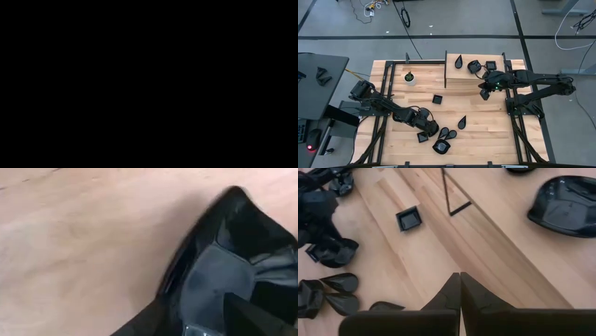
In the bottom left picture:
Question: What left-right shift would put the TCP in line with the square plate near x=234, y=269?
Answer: Approximately 0.6 inches to the right.

